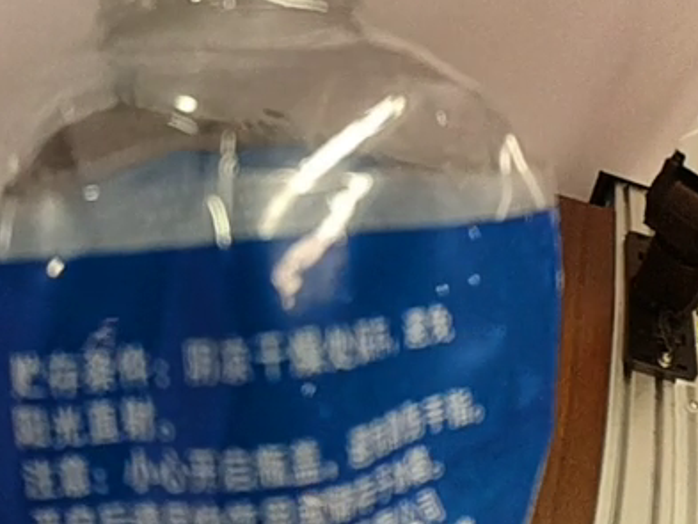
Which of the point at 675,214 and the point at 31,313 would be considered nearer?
the point at 31,313

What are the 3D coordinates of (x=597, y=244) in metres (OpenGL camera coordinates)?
(0.262, 0.016, -0.594)

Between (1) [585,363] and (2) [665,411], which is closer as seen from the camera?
(2) [665,411]

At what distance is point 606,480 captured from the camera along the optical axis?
1.235 feet

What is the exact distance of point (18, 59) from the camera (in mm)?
647

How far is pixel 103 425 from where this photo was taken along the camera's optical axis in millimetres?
41

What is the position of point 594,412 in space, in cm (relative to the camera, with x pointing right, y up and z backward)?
(18.9, -11.6, -42.5)

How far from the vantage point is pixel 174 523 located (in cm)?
4.2

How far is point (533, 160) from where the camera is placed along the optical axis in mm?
712

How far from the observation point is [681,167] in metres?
0.43

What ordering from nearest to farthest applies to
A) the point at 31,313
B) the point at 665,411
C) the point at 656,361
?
the point at 31,313 < the point at 665,411 < the point at 656,361

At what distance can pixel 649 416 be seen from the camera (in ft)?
1.38

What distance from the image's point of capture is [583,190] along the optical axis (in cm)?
71.5

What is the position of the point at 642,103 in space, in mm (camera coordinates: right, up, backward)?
(345, 178, -626)

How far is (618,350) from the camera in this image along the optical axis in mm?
474

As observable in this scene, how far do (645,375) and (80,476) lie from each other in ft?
1.64

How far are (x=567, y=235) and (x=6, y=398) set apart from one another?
0.62m

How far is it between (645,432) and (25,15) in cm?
80.5

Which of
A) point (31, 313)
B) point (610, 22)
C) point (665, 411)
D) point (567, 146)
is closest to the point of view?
point (31, 313)

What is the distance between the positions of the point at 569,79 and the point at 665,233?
0.26 m

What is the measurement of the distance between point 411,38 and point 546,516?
540 millimetres

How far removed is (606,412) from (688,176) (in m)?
0.20

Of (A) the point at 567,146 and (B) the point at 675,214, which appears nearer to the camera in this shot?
(B) the point at 675,214
